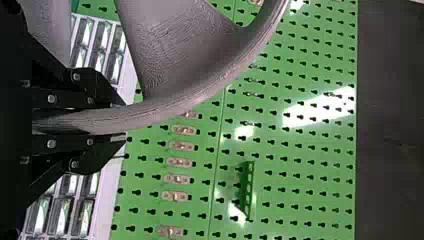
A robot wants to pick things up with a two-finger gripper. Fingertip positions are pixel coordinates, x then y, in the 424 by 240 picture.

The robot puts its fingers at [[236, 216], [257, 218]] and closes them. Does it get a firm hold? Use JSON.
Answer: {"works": false, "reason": "off_balance"}

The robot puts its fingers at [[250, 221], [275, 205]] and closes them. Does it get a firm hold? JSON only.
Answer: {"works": false, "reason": "slips"}

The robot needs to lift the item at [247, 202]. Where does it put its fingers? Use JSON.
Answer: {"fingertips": [[238, 197], [262, 182]]}

